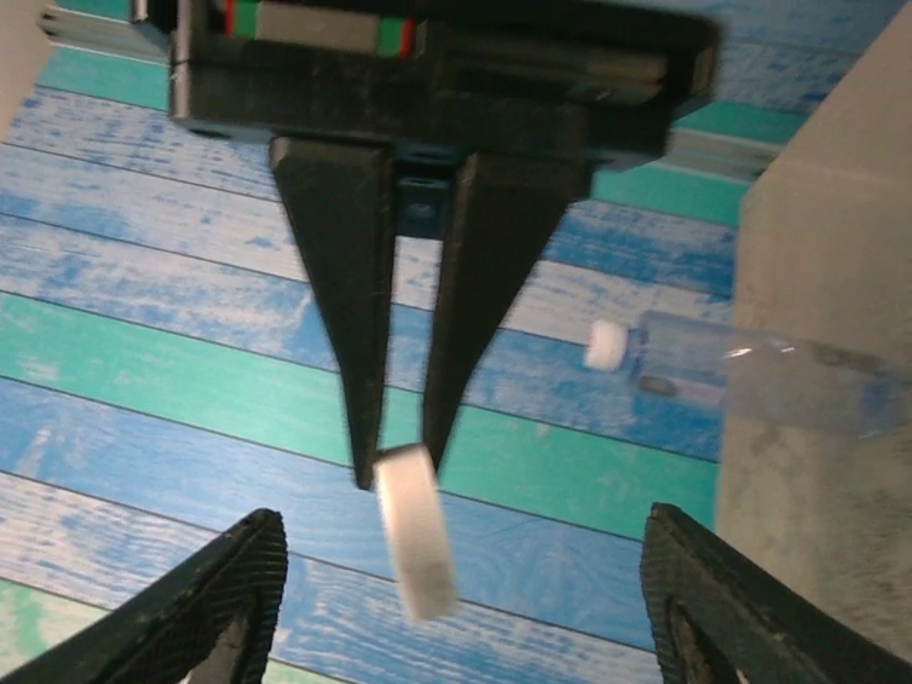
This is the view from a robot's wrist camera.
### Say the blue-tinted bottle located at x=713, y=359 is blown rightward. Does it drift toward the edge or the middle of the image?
The edge

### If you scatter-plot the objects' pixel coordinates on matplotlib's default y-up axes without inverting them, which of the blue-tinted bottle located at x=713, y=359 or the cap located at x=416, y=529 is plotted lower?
The blue-tinted bottle

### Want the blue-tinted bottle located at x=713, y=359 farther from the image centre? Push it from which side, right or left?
Left

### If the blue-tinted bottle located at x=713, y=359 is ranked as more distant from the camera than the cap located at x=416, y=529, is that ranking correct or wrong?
Correct

